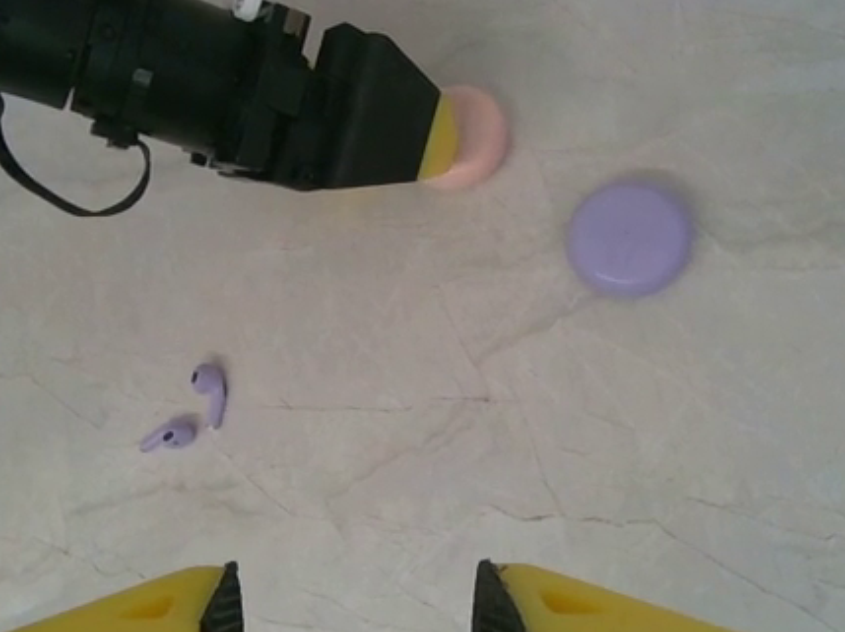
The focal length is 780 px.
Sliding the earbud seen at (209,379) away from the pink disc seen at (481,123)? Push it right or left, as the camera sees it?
left
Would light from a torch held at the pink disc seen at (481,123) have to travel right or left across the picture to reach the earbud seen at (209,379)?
left
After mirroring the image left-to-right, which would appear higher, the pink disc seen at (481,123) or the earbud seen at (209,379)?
the pink disc
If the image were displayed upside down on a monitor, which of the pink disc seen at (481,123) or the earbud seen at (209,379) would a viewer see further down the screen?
the pink disc
